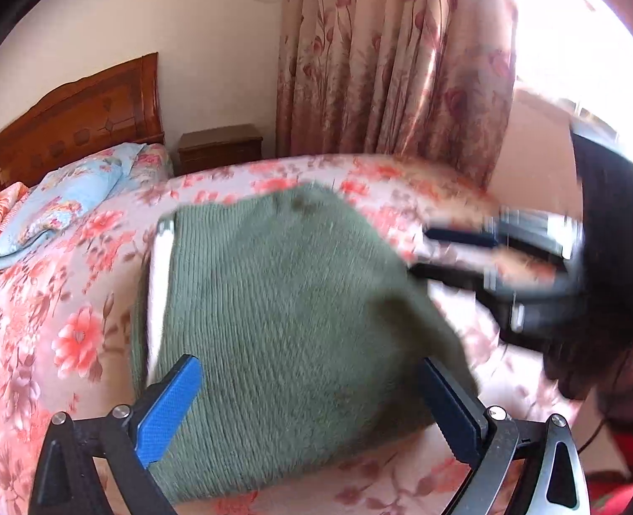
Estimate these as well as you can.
the green knit garment near (285, 324) to pixel (434, 313) dist (cm)	9
less depth (the green knit garment near (285, 324) vs pixel (150, 233))	green knit garment near (285, 324)
distance pixel (440, 455) to pixel (118, 276) (cm)	34
pixel (332, 301) range from camera (cm)	14
pixel (440, 455) depth (from camera) (cm)	13
